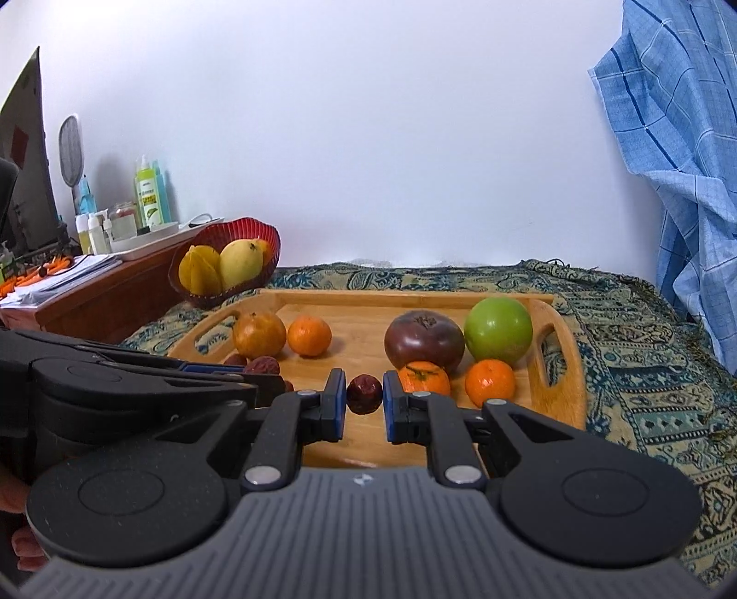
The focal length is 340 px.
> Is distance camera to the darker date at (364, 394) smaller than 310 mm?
yes
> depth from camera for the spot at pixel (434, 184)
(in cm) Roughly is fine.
63 cm
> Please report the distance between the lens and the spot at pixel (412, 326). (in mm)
267 mm
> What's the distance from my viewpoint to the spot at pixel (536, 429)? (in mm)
74 mm
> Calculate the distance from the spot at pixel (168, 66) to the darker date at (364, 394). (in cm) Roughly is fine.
103 cm
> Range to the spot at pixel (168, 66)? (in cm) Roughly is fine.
68 cm
